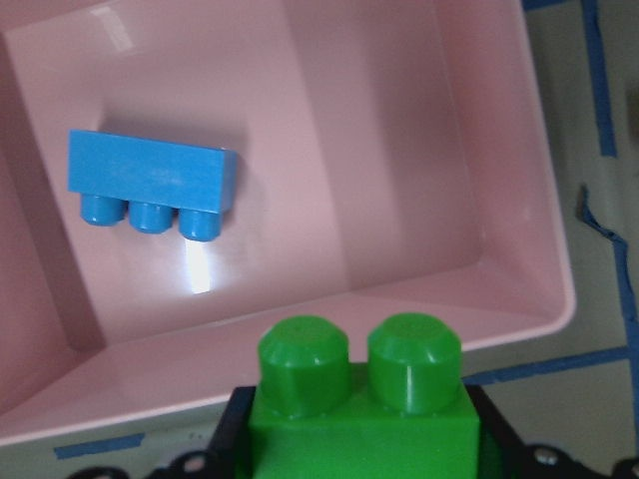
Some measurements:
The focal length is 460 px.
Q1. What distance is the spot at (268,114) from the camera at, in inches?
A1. Somewhere near 11.6 in.

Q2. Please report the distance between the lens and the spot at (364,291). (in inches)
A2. 12.2 in or so.

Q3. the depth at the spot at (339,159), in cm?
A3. Roughly 29.7 cm.

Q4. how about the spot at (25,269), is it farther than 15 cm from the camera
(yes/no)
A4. Yes.

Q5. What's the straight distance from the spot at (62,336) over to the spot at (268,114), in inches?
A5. The distance is about 8.2 in.

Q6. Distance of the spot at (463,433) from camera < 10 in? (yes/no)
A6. Yes.

